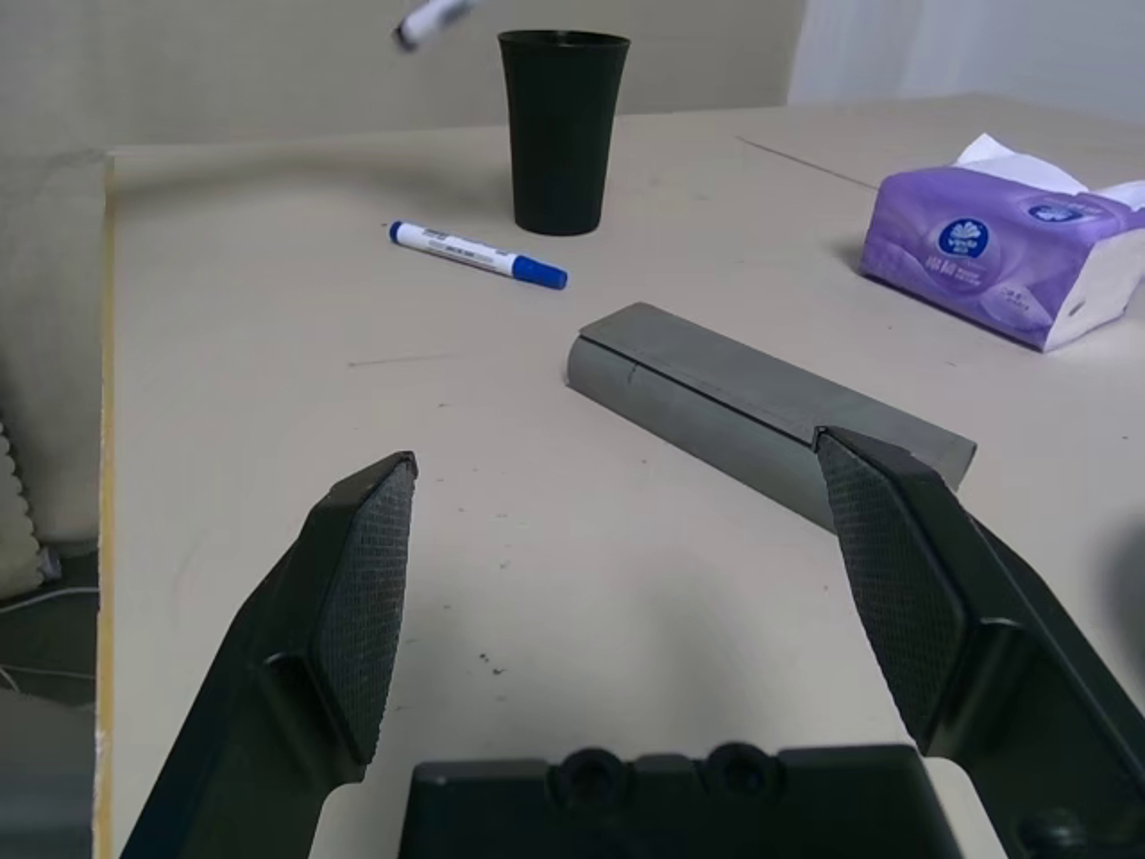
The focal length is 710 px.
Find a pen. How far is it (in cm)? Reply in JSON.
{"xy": [448, 246], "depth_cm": 43.7}
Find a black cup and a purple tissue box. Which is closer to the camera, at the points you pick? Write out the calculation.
Black cup: pixel (562, 76), depth ≈ 43.0 cm
Purple tissue box: pixel (1034, 263), depth ≈ 36.0 cm
Comparison: 36.0 < 43.0
Answer: purple tissue box
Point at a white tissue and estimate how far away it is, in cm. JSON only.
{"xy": [984, 156], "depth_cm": 43.0}
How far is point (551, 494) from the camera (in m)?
0.265
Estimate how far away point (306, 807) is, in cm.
8.6
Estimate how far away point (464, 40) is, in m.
1.065
